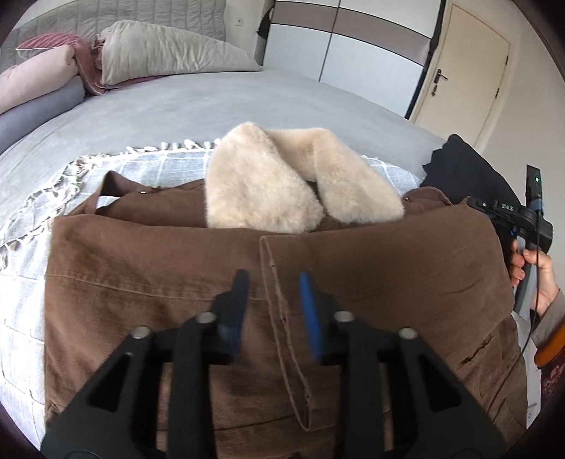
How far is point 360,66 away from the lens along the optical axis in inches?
56.29

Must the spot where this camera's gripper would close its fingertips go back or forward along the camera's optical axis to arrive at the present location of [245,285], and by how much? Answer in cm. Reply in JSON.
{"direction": "back", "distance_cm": 2.5}

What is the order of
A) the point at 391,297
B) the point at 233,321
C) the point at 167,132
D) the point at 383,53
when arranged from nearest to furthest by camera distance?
the point at 233,321 < the point at 391,297 < the point at 167,132 < the point at 383,53

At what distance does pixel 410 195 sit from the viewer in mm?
320

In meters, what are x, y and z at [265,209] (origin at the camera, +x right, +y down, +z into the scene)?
(-0.009, -0.014, 0.205)

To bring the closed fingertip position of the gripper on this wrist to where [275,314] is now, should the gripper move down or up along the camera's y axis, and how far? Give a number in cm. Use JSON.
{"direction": "down", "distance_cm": 3.3}

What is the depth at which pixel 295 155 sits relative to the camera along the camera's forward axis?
0.283m

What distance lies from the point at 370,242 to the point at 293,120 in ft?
1.409

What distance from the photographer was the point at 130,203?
7.96 inches

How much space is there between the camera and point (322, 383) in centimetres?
11.9

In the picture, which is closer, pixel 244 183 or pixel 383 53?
pixel 244 183

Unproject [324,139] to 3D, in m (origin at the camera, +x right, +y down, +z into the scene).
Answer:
(0.069, -0.118, 0.282)

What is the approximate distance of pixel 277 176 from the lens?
0.221 m

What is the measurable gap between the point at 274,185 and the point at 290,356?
0.156 meters

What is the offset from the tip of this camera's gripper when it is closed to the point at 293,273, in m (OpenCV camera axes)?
(0.015, 0.003, 0.036)

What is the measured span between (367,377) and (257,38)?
256.4cm

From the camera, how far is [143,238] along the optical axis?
0.160 meters

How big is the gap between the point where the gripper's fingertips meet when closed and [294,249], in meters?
0.053

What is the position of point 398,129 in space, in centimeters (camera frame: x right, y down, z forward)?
(49.7, -38.3, 71.1)

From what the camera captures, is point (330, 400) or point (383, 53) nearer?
point (330, 400)

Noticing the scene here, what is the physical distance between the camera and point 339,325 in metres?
0.074

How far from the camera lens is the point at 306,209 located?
209 mm

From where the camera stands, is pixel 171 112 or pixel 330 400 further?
pixel 171 112

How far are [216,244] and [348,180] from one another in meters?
0.170

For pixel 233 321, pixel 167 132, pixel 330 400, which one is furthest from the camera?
pixel 167 132

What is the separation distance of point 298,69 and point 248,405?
2.335 m

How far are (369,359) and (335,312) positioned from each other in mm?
30
